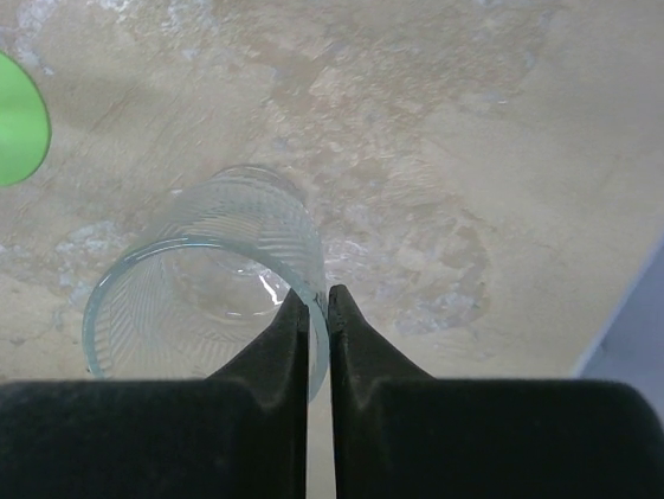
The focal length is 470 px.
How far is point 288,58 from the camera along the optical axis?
225 millimetres

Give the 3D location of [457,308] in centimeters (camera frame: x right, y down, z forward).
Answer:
(7.4, 3.5, 27.5)

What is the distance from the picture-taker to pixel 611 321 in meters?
0.276

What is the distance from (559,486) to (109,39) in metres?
0.258

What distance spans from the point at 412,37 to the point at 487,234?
11.0 cm

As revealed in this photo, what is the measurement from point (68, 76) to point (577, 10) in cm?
25.0

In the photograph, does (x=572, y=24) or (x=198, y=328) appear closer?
(x=198, y=328)

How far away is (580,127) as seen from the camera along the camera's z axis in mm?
234

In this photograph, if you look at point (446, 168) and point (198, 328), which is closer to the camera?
point (198, 328)

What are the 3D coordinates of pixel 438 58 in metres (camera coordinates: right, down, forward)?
(0.051, -0.092, 0.223)

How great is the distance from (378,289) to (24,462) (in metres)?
0.245

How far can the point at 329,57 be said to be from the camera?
0.736 feet

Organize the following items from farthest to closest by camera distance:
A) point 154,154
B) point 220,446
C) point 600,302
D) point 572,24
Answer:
1. point 600,302
2. point 154,154
3. point 572,24
4. point 220,446

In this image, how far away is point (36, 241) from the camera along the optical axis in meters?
0.265

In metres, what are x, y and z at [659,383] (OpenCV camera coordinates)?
(0.188, 0.077, 0.268)

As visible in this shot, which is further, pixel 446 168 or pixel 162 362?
pixel 446 168

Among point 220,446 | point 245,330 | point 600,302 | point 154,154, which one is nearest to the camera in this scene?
point 220,446

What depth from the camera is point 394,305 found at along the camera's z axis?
27.5 cm

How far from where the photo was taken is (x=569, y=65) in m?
0.223

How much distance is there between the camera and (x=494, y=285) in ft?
0.880

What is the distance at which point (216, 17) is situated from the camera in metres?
0.219

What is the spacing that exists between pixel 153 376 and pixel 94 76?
0.531 feet

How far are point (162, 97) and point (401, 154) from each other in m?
0.126
